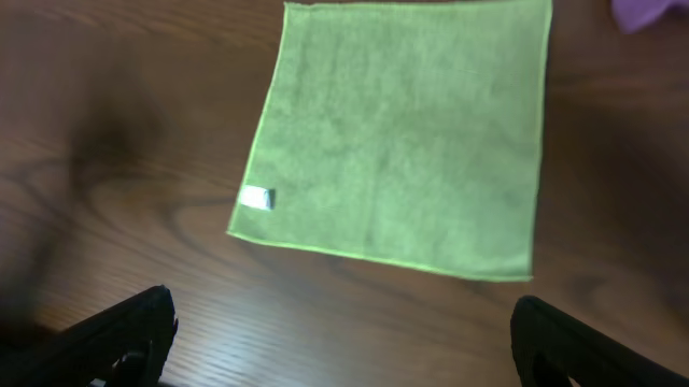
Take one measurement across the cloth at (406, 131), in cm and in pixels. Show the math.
True span ≈ 30.3 cm
Edge pixels: (260, 119), (539, 142)
Span in pixels = √((539 − 260)² + (142 − 119)²) = 280 px
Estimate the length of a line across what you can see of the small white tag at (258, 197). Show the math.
True span ≈ 3.6 cm
Edge pixels: (240, 194), (272, 200)
Span in pixels = √((272 − 240)² + (200 − 194)²) = 33 px
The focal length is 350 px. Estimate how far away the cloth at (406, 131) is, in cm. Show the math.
Distance from the camera = focal length × true span / span in pixels = 350 × 30.3 / 280 = 37.9 cm
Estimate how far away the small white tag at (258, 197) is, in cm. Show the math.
Distance from the camera = focal length × true span / span in pixels = 350 × 3.6 / 33 = 38.2 cm
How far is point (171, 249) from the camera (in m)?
0.376
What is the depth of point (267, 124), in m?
0.400
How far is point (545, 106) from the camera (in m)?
0.370
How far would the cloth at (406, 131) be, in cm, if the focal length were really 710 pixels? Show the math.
Distance from the camera = focal length × true span / span in pixels = 710 × 30.3 / 280 = 76.8 cm
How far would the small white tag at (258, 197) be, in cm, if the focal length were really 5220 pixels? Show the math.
Distance from the camera = focal length × true span / span in pixels = 5220 × 3.6 / 33 = 569.5 cm
